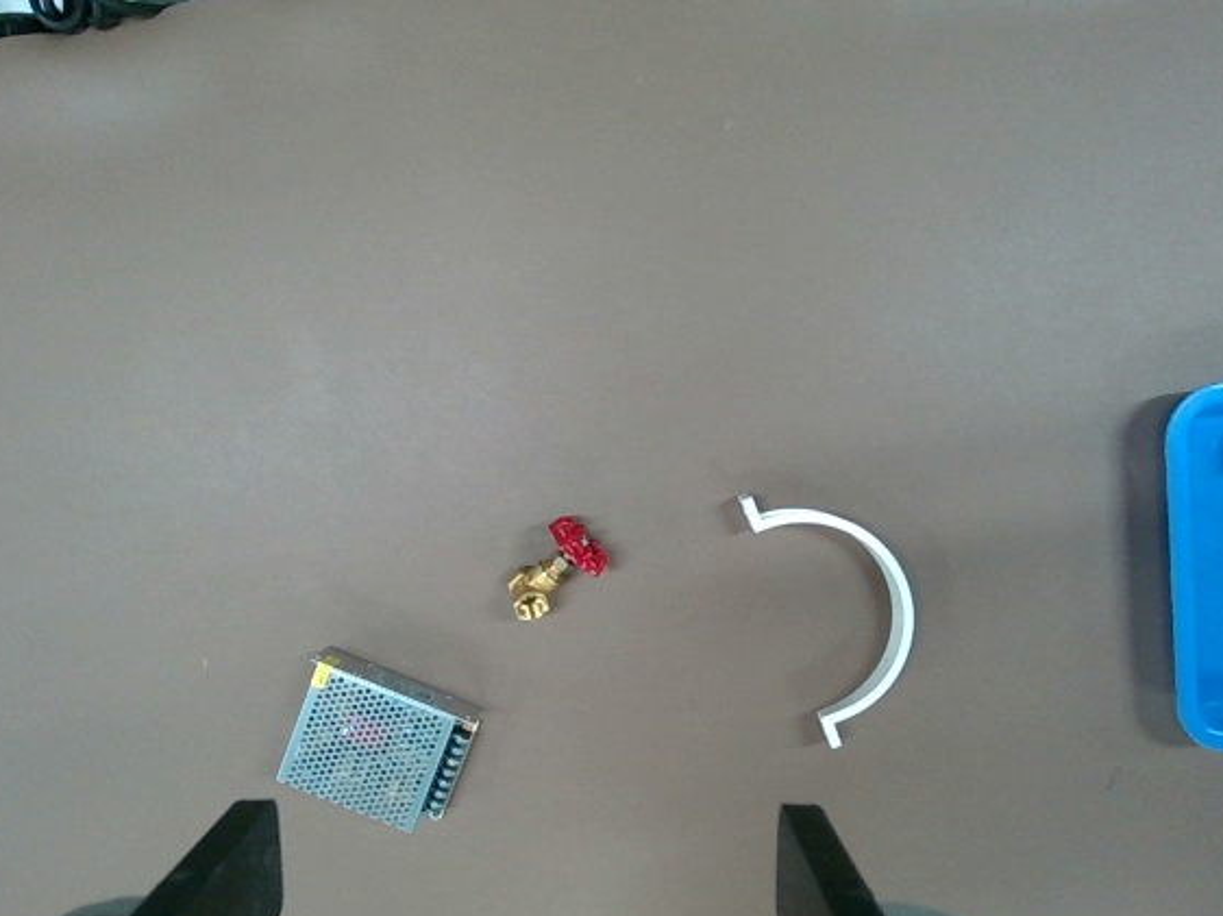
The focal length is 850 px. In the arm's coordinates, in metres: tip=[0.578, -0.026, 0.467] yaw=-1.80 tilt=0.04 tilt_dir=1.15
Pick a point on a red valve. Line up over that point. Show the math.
Red valve: at (579, 545)
Going straight down, the gripper lands at: (595, 568)
Gap right in the image ~ -0.011 m
Gap up in the image ~ 0.018 m
Image right, in the arm's axes = (cos(yaw), sin(yaw)) = (cos(-1.80), sin(-1.80)) = (-0.227, -0.974)
Image up, in the arm's axes = (-sin(yaw), cos(yaw)) = (0.974, -0.227)
Move = gap right * image right + gap up * image up = -0.011 * (-0.227, -0.974) + 0.018 * (0.974, -0.227) = (0.020, 0.007) m
Target = tip + move = (0.578, -0.026) + (0.020, 0.007) = (0.598, -0.019) m
Length of the move = sqrt(0.020**2 + 0.007**2) = 0.021 m
Lined up before the move (within 0.02 m)? 0.021 >= 0.02, so no
